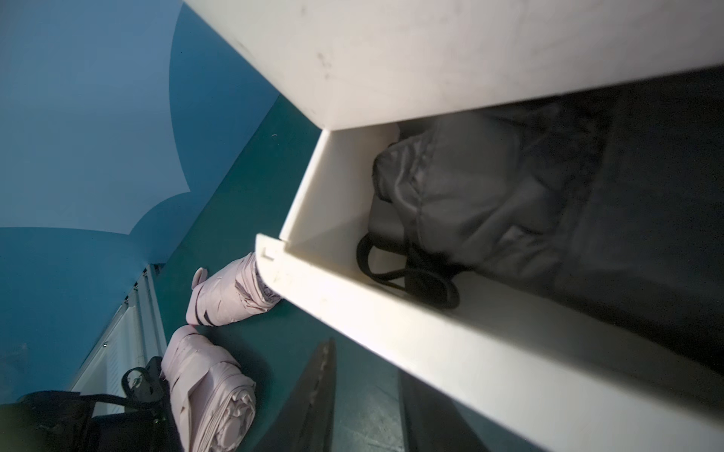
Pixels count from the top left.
Check if the surface at (x=324, y=156) is closer to camera than the surface at (x=349, y=396). Return JSON.
=> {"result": true}
The surface at (x=370, y=42) or the surface at (x=115, y=198), which one's closer? Return JSON.
=> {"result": "surface at (x=370, y=42)"}
How far away from the viewer does the surface at (x=129, y=307) sit, in m? Return JSON.
=> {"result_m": 0.483}
Guess how far the surface at (x=375, y=47) is from the lens. I need it in m. Return JSON.
=> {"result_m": 0.065}
